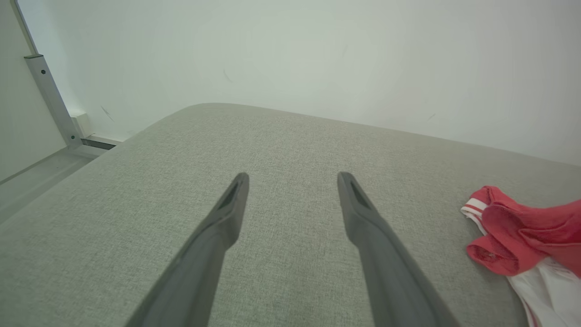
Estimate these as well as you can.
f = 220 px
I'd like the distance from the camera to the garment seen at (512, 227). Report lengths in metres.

About 0.193 m.

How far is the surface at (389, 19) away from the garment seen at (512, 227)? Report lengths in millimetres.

About 515 mm.

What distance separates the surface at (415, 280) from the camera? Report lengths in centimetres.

About 6.0 cm.

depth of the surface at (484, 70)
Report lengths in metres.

About 0.525 m.

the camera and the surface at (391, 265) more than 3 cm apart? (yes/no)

Yes.

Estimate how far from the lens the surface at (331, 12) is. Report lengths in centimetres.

About 51.5 cm.

